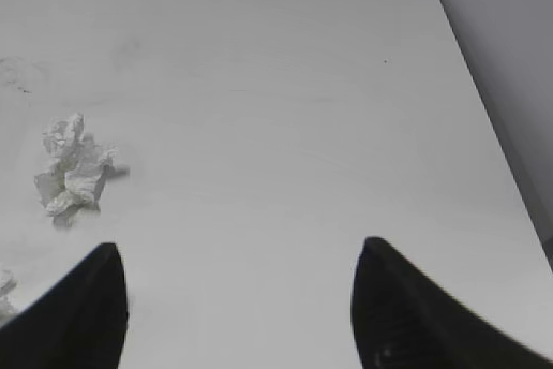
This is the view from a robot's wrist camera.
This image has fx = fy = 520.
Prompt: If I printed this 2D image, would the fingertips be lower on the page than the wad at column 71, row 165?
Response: Yes.

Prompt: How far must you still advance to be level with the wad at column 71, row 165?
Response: Looks like 24 cm.

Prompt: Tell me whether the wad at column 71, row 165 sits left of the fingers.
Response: Yes

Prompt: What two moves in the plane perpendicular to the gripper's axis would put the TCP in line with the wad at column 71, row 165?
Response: Move the gripper 12 cm left and 8 cm down.

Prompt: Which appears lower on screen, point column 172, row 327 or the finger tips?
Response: Point column 172, row 327 is lower in the photo.

